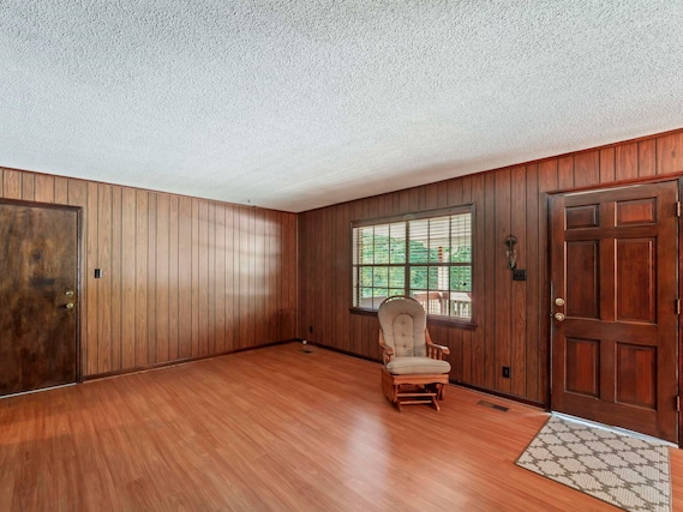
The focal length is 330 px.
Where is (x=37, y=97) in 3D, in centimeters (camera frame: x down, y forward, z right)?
(-102, 206, -196)

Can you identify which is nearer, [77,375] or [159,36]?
[159,36]

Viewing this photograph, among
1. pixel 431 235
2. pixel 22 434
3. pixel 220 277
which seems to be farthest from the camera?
pixel 220 277

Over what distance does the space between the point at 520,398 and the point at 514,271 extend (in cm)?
133

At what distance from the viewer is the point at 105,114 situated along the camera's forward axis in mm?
2302

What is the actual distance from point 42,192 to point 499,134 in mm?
4898

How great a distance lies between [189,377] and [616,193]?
5.06 m

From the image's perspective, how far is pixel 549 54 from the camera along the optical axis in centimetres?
169

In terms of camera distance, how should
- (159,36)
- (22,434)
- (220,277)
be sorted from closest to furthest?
1. (159,36)
2. (22,434)
3. (220,277)

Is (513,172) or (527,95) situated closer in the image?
(527,95)

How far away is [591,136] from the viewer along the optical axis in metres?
2.77

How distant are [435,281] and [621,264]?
6.06ft

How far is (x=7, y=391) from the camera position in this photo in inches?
137

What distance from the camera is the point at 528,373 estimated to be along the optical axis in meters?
3.42

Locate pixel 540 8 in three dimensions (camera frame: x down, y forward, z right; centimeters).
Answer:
(-105, 140, 85)

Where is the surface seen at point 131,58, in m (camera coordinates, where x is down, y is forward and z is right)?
(-1.04, 1.68, -1.10)

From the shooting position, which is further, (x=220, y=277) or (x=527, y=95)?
(x=220, y=277)

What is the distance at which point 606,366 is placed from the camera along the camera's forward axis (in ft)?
9.74

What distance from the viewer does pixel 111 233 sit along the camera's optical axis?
4175mm

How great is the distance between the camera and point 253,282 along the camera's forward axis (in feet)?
18.7

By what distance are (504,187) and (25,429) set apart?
16.9ft

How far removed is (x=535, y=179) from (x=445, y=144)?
3.88 ft

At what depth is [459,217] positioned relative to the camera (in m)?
4.05
